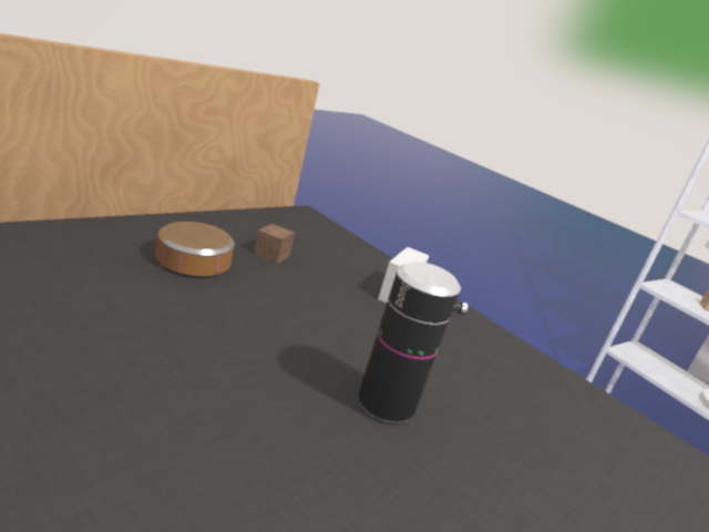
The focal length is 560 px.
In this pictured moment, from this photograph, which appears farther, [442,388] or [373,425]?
[442,388]

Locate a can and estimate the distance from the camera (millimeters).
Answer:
[408,340], 446 millimeters

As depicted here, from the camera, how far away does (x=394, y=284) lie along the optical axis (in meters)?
0.448

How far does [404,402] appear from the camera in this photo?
1.546ft

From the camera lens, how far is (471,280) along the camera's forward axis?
2.774 meters

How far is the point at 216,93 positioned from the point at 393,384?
526mm

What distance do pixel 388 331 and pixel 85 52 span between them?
1.634 ft

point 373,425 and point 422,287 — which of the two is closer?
point 422,287

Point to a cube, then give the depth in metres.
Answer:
(274,243), 0.704 metres

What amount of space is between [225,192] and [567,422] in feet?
1.944

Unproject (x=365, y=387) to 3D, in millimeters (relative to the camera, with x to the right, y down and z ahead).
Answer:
(9, 105, 484)

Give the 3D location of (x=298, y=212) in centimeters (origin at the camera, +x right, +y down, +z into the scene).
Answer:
(-9.0, -8.6, 90.4)

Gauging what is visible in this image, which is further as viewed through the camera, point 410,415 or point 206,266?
point 206,266

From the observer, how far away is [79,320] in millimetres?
504

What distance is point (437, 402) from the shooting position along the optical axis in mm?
528

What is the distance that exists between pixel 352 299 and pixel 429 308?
0.249 m

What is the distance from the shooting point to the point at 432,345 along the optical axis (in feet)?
1.483

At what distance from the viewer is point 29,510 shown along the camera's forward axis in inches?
12.95

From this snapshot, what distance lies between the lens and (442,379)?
1.857 feet
